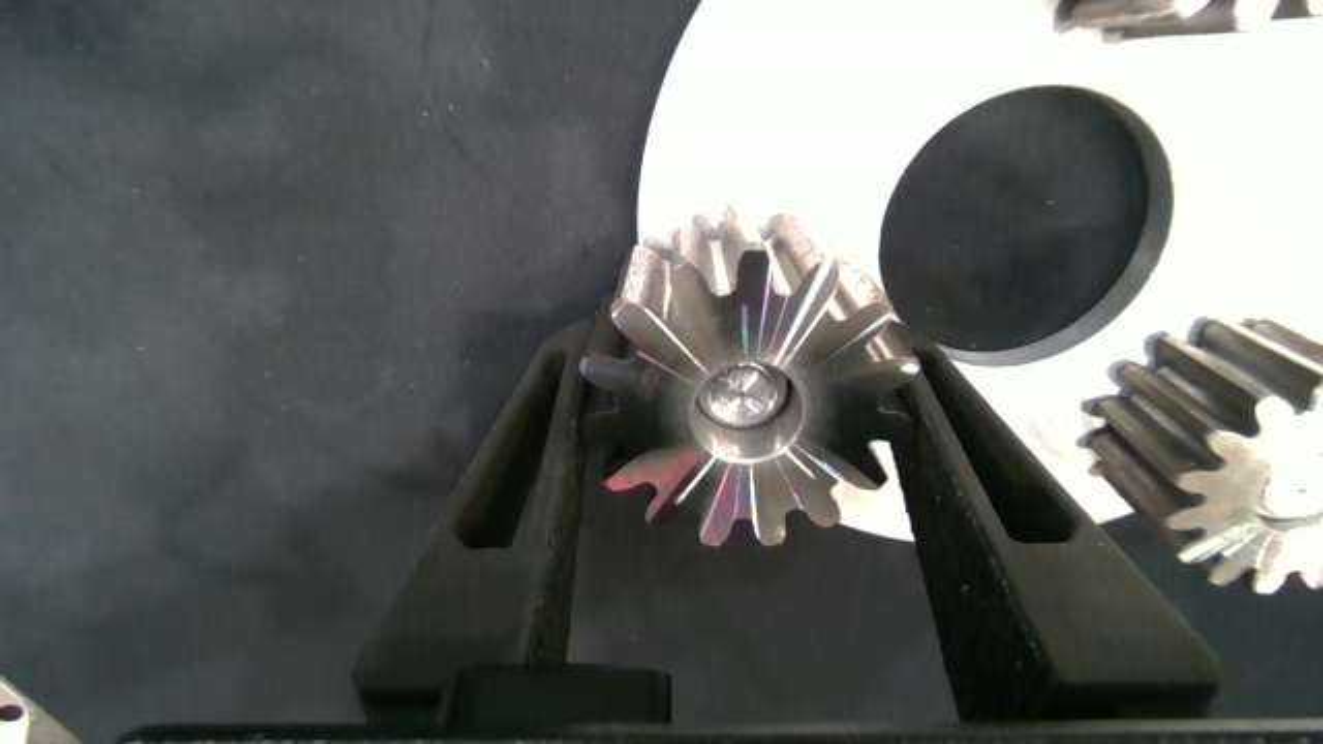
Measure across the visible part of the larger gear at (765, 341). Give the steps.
Actual size ~ 4.4 cm
Endpoints: (693, 506), (809, 241)
Size in the image = sqrt((809 - 693)**2 + (506 - 241)**2) = 289 px
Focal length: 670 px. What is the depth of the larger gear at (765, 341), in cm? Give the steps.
Depth = focal length * actual size / size in the image = 670 * 4.4 / 289 = 10.2 cm
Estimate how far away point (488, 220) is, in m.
0.132
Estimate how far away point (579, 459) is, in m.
0.096
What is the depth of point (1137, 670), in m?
0.063
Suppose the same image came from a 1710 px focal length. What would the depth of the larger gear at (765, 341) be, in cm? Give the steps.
Depth = focal length * actual size / size in the image = 1710 * 4.4 / 289 = 26.0 cm
